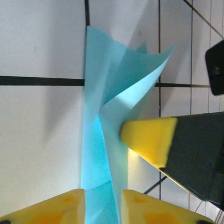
The separation between the fingertips and the cyan paper at (105, 103) measures 6 centimetres.
